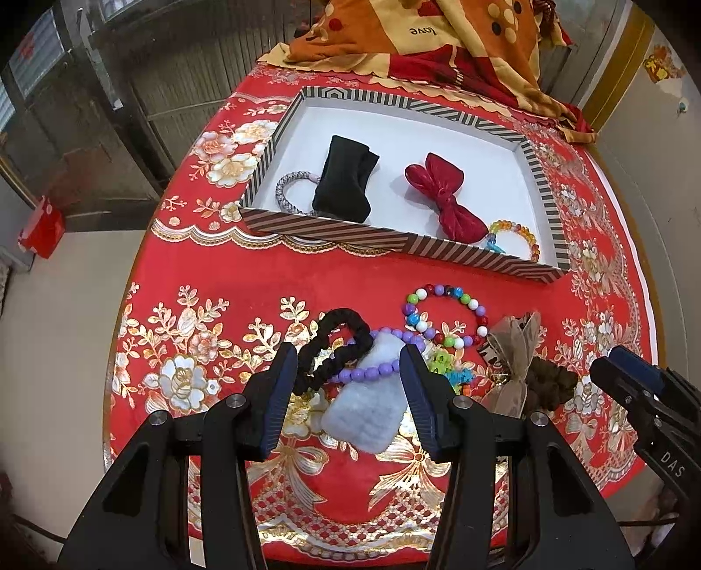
Could you check if the striped tray located at (333, 230) is closer to the camera than 10 centimetres? Return a boolean. false
which is deeper the red bow located at (442, 197) or point (391, 60) point (391, 60)
How far from the camera would you say the black velvet pouch located at (344, 179) is? Round it. 22 centimetres
I want the one farther from the camera, point (250, 480) or point (186, 292). point (186, 292)
checking depth order, point (530, 379) or point (575, 336) nearer the camera? point (530, 379)
Guess how far point (166, 217) is from the lens. Round it. 24 centimetres
